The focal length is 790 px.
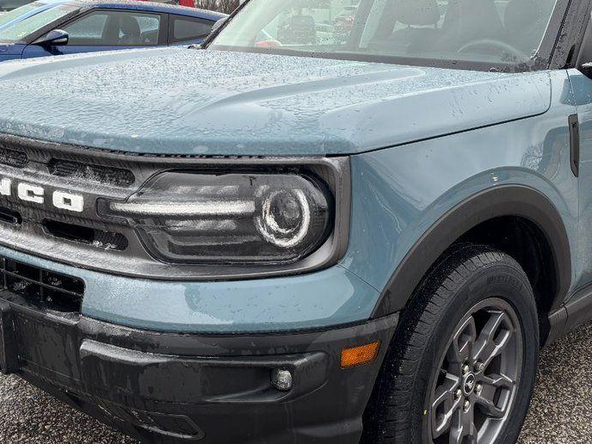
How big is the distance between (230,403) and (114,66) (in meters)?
1.38

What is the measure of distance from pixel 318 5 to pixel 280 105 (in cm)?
150

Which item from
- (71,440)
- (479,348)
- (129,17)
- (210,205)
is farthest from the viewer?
(129,17)

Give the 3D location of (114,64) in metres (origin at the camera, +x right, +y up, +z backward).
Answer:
(-0.63, 0.55, -2.78)

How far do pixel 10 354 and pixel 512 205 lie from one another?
1.40 m

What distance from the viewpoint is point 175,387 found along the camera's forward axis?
1.78 metres

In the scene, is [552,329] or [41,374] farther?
[552,329]

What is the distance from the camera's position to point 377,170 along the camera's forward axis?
1.86 meters

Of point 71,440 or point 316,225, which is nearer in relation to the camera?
point 316,225

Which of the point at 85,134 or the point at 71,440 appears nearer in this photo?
the point at 85,134

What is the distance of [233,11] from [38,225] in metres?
2.11

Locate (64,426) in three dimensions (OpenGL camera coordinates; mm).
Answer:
(-812, -717, -2872)

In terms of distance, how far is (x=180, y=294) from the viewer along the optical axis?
1.79 m

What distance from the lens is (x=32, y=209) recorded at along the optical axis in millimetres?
2050

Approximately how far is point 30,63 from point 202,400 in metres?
1.59

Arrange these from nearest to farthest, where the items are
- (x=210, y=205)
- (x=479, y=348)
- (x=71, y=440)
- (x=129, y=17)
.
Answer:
(x=210, y=205)
(x=479, y=348)
(x=71, y=440)
(x=129, y=17)

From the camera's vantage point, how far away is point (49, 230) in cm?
206

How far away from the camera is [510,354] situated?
2.44 metres

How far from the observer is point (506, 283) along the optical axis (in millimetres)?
2287

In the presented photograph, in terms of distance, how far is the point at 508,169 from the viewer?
2215 mm

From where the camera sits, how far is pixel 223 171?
5.93ft

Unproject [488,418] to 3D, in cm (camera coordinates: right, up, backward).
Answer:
(60, -61, -243)

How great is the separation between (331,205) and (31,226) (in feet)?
2.70
